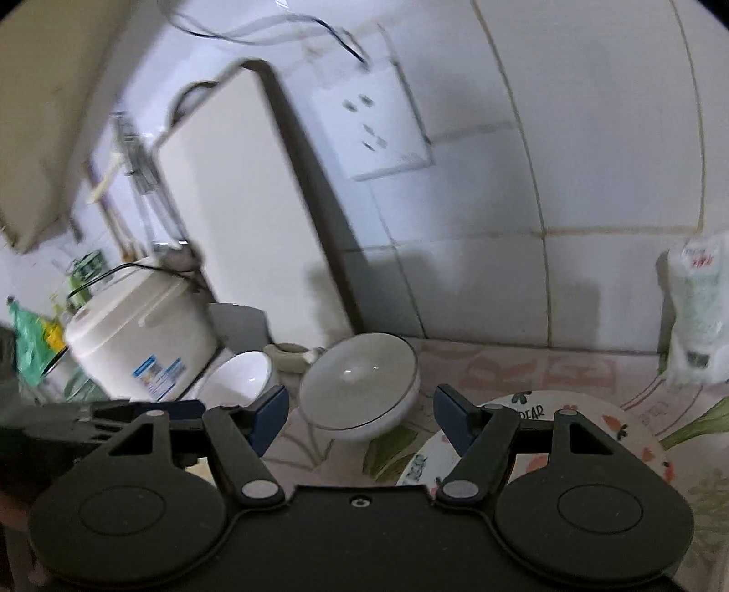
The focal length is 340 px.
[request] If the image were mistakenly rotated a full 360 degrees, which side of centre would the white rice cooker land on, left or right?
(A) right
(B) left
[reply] B
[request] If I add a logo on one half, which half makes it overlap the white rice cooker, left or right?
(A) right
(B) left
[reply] B
